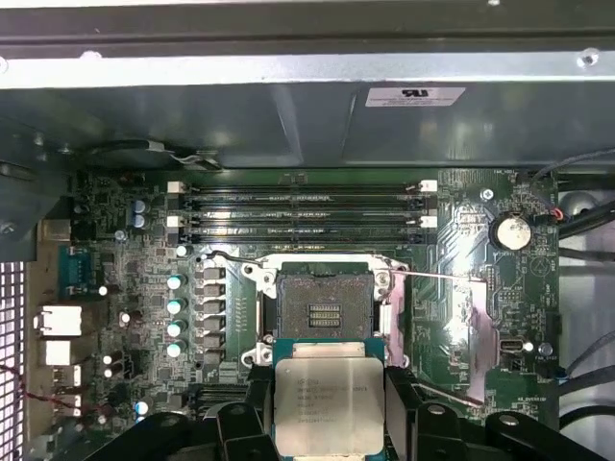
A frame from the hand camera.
From the image, the width of the coin battery seen at <508, 232> is estimated at 0.024 meters.
In this photo, of the dark socket seen at <325, 305> and the cpu seen at <329, 405>, the more distant one is the dark socket.
Along the camera's viewing axis, the coin battery seen at <508, 232> is 0.227 meters out.
